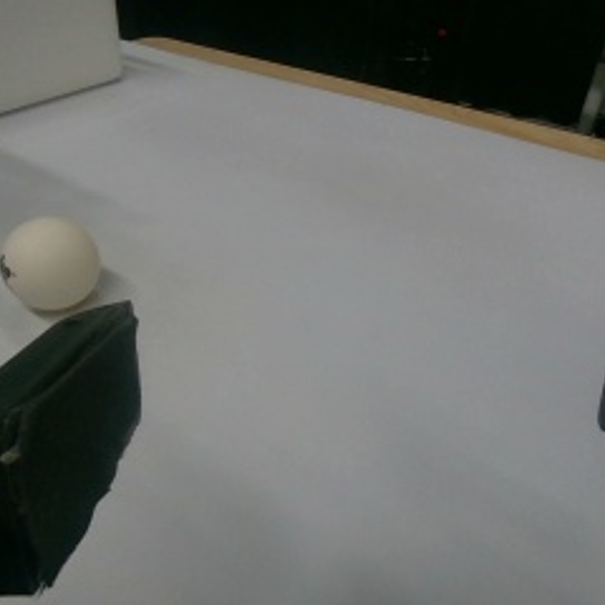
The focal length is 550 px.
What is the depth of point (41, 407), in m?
0.066
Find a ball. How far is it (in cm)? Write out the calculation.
Pixel: (51, 265)
Edges: (15, 228), (85, 298)
Apparent size = √((85 − 15)² + (298 − 228)²) = 99 px
Actual size ≈ 3.9 cm
Distance from the camera = focal length × actual size / apparent size = 550 × 3.9 / 99 = 21.7 cm
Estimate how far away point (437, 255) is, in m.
0.283
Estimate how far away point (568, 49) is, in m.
1.559
